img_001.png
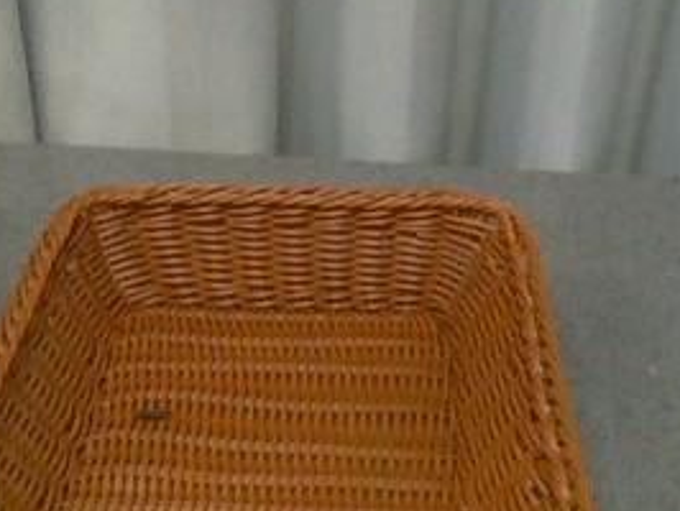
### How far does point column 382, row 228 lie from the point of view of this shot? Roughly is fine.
About 53cm.

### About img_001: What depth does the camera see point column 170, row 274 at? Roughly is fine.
About 54cm.

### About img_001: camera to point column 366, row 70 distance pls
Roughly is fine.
About 67cm.

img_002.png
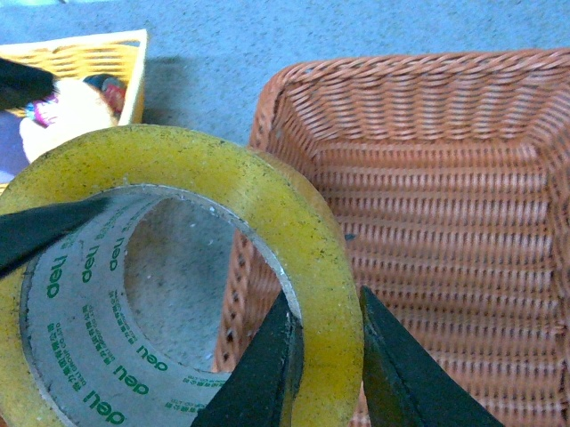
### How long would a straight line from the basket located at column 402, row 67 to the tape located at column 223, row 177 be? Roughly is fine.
About 20cm.

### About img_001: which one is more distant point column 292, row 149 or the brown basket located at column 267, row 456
Point column 292, row 149.

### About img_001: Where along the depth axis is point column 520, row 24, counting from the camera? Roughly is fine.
About 67cm.

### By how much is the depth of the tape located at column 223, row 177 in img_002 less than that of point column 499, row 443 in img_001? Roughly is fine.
34cm.

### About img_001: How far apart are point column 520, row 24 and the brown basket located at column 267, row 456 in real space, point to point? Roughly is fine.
About 36cm.

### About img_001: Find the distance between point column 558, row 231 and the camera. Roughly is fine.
About 64cm.

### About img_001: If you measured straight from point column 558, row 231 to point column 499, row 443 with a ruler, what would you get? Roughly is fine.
About 24cm.

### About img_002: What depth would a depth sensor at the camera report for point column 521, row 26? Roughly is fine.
About 30cm.

